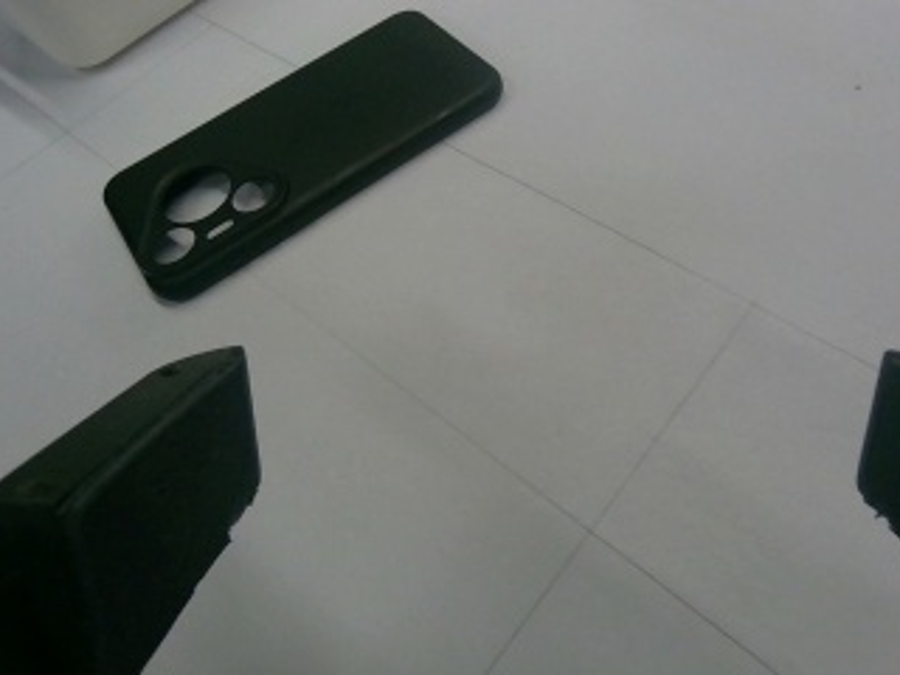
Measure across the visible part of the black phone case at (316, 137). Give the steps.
Physical span: about 16.1 cm
Endpoints: (131, 249), (466, 48)
Span in the image = sqrt((466 - 131)^2 + (249 - 48)^2) = 391 px
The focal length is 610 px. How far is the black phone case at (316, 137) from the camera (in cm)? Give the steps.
Distance = focal length * physical span / span in the image = 610 * 16.1 / 391 = 25.1 cm
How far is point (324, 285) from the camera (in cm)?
22.8
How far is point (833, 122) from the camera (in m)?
0.234
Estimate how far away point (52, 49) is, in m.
0.296
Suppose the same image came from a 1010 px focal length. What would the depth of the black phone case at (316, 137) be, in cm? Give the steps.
Distance = focal length * physical span / span in the image = 1010 * 16.1 / 391 = 41.6 cm
